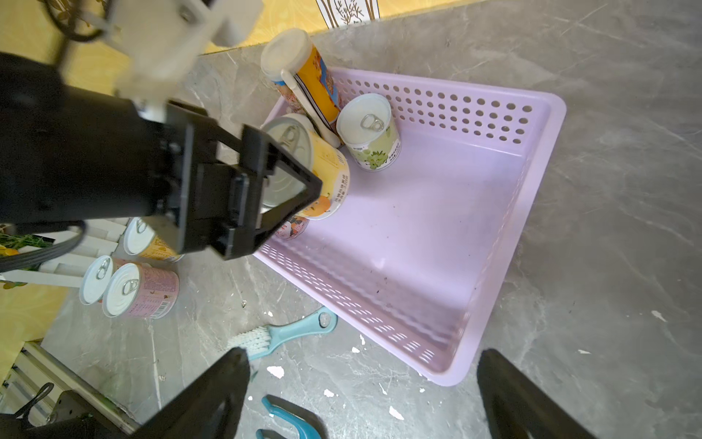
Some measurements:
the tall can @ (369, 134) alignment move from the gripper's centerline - 1.3cm right, then 3.9cm up
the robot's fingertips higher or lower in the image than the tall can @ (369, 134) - lower
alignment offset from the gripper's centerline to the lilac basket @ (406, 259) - 5.8cm right, then 8.8cm down
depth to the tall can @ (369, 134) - 31.1cm
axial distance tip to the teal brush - 16.3cm
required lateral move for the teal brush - left
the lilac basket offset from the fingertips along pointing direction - 19.0cm
